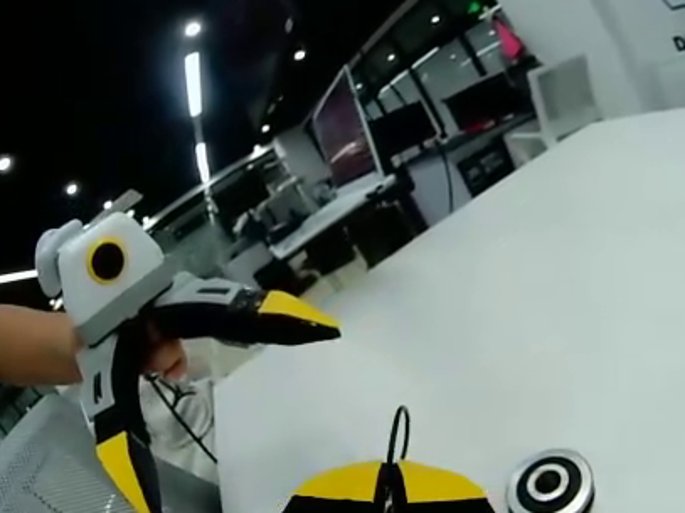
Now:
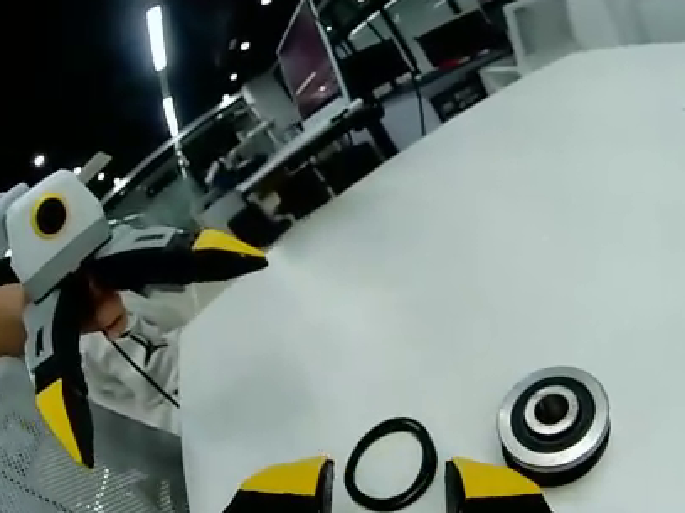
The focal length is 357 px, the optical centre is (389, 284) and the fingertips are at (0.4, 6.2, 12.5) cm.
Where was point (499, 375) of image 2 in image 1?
[506, 449]
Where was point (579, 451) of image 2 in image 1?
out of view
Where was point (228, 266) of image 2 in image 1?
[296, 331]
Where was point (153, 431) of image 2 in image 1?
[179, 472]
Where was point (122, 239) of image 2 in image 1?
[182, 289]
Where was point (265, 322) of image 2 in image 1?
[306, 387]
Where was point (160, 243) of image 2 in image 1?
[224, 299]
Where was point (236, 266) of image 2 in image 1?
[304, 333]
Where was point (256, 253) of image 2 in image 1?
[328, 323]
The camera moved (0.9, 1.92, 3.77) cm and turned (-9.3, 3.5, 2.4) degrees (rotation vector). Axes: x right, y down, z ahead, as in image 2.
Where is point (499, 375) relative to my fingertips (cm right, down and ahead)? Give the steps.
Same point in image 1: (506, 449)
Lens distortion: too large to triangulate
Depth ≈ 15.8 cm
Right of the camera ≈ 5.1 cm
Down from the camera ≈ 4.3 cm
From the fingertips = (right, down, depth) - fingertips = (5.1, 4.3, 15.8) - (0.4, 6.2, 12.5) = (4.7, -1.9, 3.3) cm
If I closed now, would that point be between the fingertips? no
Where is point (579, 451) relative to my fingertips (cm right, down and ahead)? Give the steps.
Same point in image 1: out of view, so can't triangulate
Depth ≈ 9.6 cm
Right of the camera ≈ 6.2 cm
Down from the camera ≈ 5.5 cm
From the fingertips = (right, down, depth) - fingertips = (6.2, 5.5, 9.6) - (0.4, 6.2, 12.5) = (5.8, -0.7, -2.9) cm
If I closed now, would that point be between the fingertips? no
